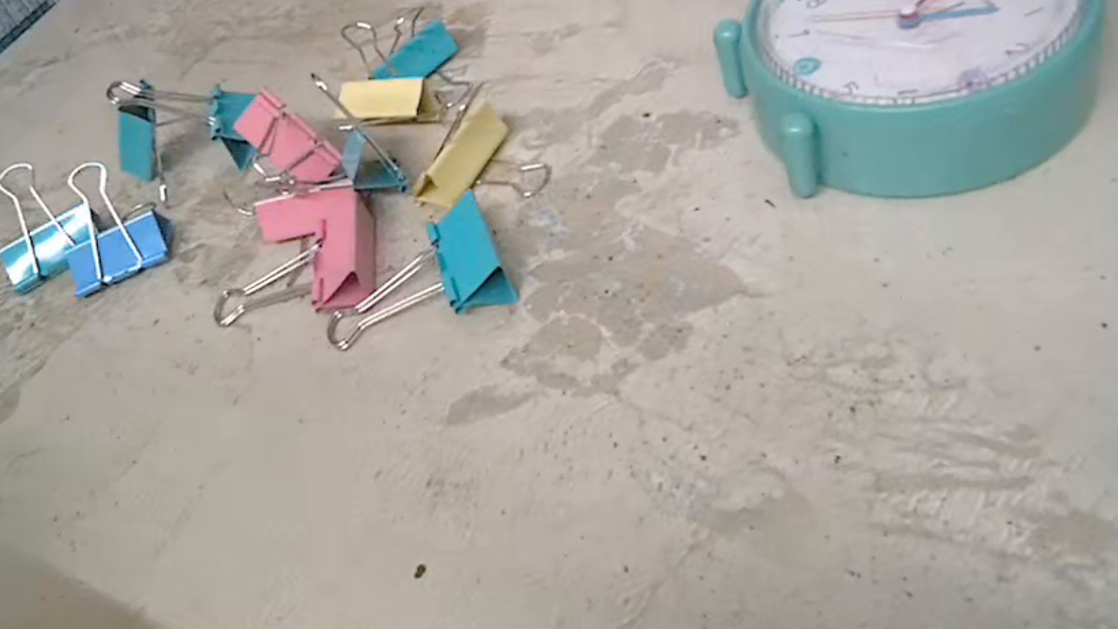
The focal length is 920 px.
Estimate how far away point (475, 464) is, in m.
0.323
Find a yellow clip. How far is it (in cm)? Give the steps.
Location: (476, 135)
Opposite edges: (428, 205), (494, 111)
Span in the image = √((494 − 428)² + (205 − 111)²) = 115 px
Physical span ≈ 5.3 cm
Depth = focal length × physical span / span in the image = 920 × 5.3 / 115 = 42.4 cm
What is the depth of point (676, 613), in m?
0.263
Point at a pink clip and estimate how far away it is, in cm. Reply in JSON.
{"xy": [285, 142], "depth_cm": 46.3}
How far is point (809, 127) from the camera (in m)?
0.341
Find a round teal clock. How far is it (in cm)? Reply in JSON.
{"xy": [912, 45], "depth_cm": 34.6}
